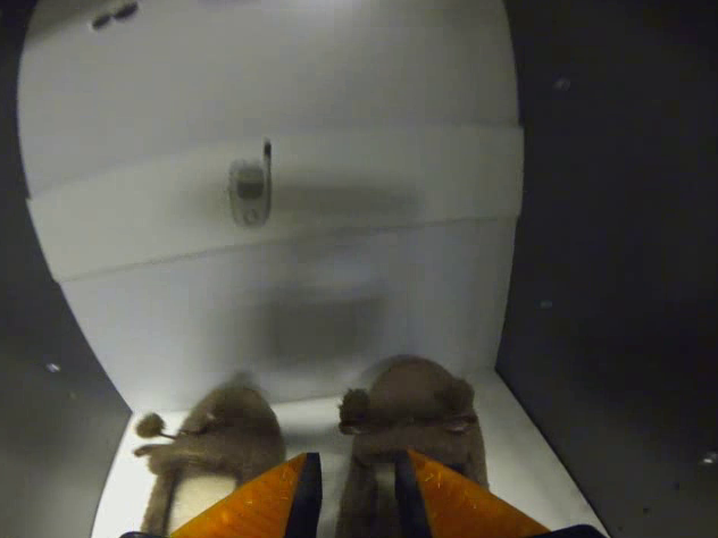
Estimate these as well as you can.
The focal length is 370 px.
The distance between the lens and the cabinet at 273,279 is 24.3 centimetres.
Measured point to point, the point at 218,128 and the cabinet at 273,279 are 11.8 centimetres apart.
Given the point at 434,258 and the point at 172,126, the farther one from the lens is the point at 434,258.
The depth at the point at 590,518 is 14.9 centimetres.
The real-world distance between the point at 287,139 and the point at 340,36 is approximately 8.1 centimetres.
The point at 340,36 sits 18.0 centimetres from the camera.
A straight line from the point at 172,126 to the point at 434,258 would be 19.9 centimetres long.
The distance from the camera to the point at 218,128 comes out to 19.4 centimetres.
